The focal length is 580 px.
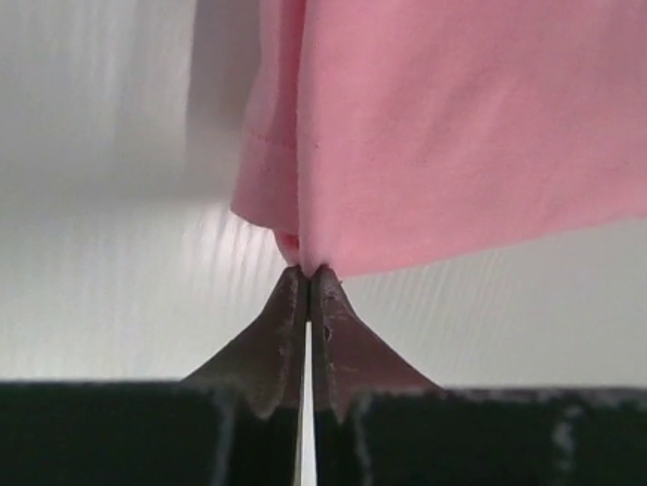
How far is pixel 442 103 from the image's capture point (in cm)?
17.0

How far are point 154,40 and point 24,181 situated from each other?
0.045m

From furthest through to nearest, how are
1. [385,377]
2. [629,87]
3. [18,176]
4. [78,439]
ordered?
[629,87], [18,176], [385,377], [78,439]

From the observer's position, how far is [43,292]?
14.6cm

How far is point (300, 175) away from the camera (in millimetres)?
148

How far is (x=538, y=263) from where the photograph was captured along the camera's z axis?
0.234 m

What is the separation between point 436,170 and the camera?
6.93 inches

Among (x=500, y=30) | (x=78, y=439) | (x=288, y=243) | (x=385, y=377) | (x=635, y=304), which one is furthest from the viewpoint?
(x=635, y=304)

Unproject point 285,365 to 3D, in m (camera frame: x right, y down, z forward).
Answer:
(-0.006, 0.018, 0.086)

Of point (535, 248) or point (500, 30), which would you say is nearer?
point (500, 30)

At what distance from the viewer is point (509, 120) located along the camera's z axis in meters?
0.185

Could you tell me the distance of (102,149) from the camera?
5.35 inches

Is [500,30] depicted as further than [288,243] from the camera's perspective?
Yes

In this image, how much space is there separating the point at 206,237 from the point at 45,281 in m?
0.042

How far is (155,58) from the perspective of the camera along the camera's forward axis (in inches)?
5.18

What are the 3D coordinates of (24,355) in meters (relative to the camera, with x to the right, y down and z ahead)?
(-0.079, 0.030, 0.151)

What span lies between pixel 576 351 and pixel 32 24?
10.34 inches

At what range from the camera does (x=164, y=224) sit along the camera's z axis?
0.152 m

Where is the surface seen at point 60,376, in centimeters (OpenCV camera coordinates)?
(-7.4, 3.7, 16.1)

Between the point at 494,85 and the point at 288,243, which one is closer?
the point at 288,243

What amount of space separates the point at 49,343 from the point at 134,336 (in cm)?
2.2

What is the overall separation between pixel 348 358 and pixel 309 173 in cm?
7.0
